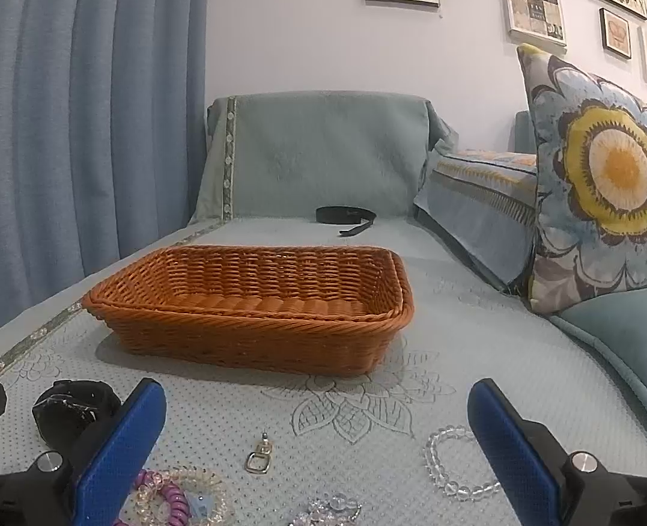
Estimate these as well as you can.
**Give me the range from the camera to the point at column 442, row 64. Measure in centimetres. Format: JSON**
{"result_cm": 125.3}

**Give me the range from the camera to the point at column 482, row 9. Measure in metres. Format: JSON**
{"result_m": 1.167}

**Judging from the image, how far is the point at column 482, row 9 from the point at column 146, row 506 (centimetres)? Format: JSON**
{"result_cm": 173.6}

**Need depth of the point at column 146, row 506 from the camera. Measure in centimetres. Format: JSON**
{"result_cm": 15.2}

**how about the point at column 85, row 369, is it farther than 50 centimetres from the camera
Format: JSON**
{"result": false}

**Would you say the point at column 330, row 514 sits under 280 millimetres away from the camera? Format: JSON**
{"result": true}

